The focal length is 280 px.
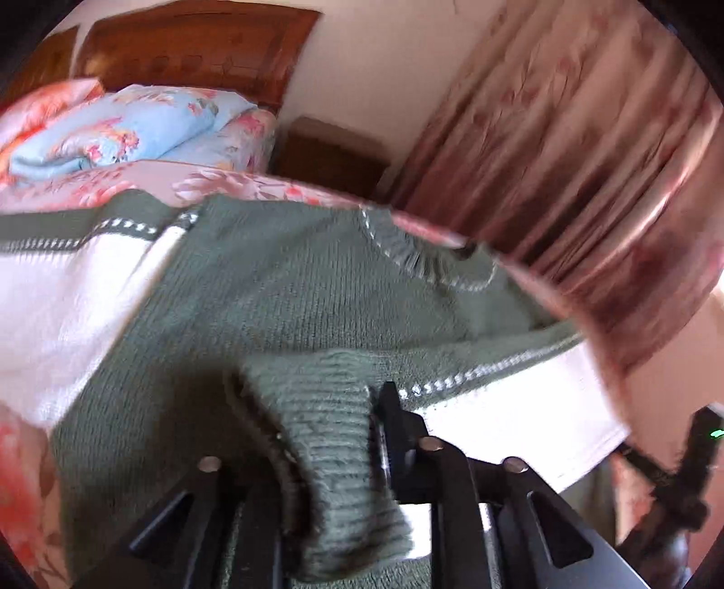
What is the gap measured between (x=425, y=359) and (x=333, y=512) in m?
0.119

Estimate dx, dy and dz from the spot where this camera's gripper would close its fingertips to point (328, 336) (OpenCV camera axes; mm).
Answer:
(-18, -23, 28)

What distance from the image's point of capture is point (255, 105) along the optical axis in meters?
0.921

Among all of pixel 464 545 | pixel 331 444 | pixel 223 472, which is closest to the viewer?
pixel 464 545

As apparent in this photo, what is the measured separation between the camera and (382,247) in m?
0.230

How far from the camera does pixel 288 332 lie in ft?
0.484

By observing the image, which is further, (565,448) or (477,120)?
(477,120)

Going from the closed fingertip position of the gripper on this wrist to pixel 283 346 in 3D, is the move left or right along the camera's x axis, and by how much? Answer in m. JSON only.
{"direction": "left", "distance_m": 0.040}

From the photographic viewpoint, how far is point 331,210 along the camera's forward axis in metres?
0.229

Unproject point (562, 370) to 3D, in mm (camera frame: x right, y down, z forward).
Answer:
(208, 57, 227)

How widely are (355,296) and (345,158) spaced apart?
42.48 inches

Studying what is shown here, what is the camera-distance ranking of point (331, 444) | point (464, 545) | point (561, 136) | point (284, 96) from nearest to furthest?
point (464, 545) → point (331, 444) → point (561, 136) → point (284, 96)

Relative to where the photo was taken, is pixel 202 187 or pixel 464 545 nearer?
pixel 464 545

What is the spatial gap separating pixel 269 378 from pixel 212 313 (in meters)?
0.055

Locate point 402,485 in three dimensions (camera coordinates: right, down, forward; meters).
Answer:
(0.012, 0.049, 0.070)

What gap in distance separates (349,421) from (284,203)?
18.2 cm

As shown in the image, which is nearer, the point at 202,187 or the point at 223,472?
the point at 223,472

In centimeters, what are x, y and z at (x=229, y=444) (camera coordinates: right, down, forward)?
(-5.5, 5.5, 10.0)

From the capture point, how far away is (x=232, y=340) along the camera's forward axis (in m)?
0.129

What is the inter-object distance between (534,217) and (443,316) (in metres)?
0.541

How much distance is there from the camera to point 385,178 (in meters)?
1.420

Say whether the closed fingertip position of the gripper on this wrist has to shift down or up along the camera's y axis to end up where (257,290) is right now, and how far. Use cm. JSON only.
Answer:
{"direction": "up", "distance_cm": 4.9}

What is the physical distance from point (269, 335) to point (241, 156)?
2.716 ft

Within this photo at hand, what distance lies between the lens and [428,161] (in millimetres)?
1070

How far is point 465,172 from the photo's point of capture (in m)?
0.830

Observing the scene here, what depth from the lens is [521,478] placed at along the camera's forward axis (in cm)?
6.1

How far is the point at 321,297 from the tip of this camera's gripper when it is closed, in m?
0.067
